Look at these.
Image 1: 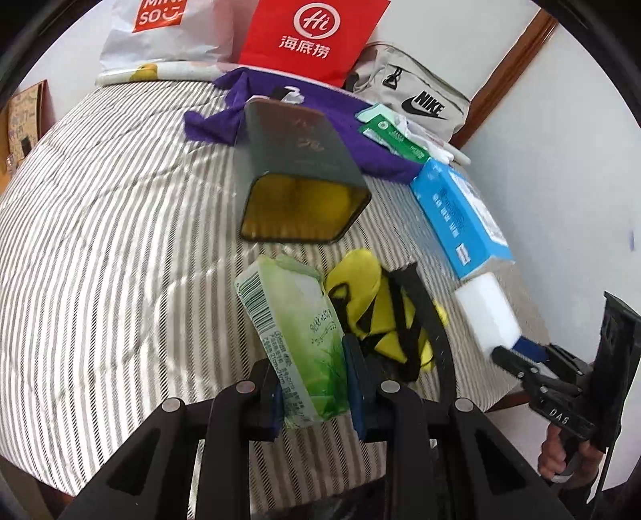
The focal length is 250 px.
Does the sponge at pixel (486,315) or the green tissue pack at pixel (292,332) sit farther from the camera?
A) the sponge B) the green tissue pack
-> A)
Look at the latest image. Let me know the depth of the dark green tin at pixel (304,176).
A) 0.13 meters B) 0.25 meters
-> A)
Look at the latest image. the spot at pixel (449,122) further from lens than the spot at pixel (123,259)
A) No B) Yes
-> B)
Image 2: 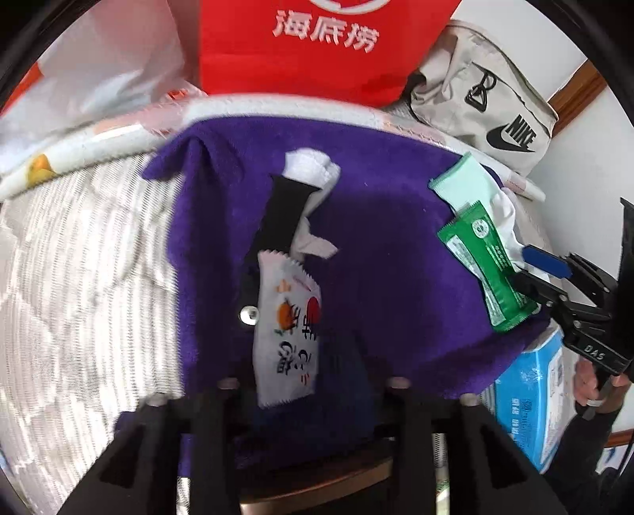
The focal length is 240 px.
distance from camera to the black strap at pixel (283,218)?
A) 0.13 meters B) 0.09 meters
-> A)
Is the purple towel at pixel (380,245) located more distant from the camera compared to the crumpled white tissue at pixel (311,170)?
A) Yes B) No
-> A)
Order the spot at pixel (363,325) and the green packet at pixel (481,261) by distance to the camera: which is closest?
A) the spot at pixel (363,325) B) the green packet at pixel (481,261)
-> A)
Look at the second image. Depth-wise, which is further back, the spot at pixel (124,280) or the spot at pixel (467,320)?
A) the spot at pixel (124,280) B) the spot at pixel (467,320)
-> B)
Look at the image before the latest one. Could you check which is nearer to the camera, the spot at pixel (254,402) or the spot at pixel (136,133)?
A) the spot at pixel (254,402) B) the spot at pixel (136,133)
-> A)
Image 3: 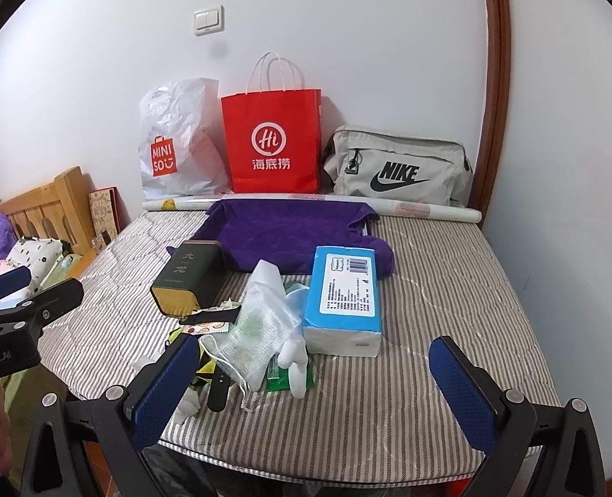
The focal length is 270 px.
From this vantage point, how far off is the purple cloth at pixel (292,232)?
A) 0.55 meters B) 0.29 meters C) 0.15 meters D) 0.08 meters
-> A)
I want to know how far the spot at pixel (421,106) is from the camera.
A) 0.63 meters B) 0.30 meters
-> A)
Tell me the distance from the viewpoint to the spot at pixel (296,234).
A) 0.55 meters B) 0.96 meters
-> A)
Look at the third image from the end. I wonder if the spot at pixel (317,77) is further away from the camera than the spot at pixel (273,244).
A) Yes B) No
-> A)
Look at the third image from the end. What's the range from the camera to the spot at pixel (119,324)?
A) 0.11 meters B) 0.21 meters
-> A)
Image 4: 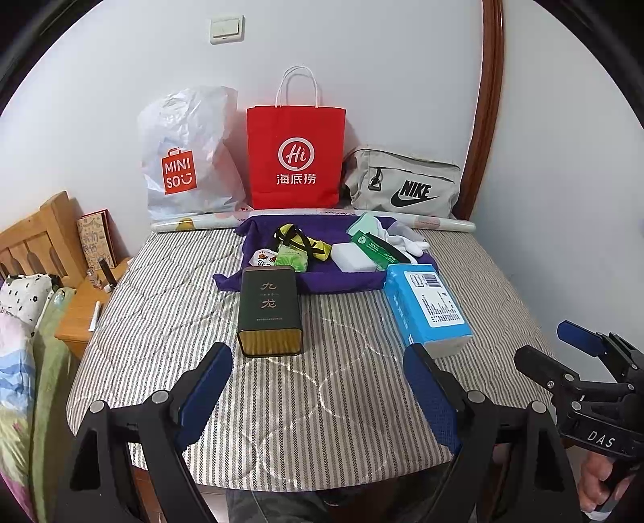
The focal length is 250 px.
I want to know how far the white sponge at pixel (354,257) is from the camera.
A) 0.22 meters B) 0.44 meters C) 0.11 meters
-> B)
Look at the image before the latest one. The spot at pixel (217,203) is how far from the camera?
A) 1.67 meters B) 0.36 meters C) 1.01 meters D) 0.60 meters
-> D)
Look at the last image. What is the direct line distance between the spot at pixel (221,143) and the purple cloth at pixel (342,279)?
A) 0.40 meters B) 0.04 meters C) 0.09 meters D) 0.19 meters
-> A)
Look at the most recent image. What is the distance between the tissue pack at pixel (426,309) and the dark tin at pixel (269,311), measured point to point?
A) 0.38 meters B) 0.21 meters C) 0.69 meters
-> B)
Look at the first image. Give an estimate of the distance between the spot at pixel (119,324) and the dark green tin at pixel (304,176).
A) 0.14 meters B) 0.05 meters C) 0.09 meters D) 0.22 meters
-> A)
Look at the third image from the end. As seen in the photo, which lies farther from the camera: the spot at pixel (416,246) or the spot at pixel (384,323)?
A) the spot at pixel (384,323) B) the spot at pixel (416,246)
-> B)
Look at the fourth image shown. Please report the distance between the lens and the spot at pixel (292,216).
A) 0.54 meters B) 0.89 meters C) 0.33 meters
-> A)
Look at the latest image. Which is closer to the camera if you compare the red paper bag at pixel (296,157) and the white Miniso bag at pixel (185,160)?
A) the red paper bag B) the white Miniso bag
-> B)
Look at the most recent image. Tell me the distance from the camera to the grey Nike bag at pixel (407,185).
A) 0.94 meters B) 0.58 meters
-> B)
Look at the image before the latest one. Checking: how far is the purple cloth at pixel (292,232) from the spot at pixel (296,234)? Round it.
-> 0.01 meters
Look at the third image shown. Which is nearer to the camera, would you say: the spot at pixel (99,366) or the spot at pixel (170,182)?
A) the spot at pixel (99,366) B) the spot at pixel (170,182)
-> A)
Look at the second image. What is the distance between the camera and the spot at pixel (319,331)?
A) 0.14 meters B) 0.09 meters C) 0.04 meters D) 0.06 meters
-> A)
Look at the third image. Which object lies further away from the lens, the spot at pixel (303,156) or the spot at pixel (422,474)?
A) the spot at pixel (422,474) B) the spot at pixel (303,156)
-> B)
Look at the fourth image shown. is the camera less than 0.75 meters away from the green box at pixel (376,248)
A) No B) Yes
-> B)
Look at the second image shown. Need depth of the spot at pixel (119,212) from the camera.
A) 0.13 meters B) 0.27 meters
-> A)
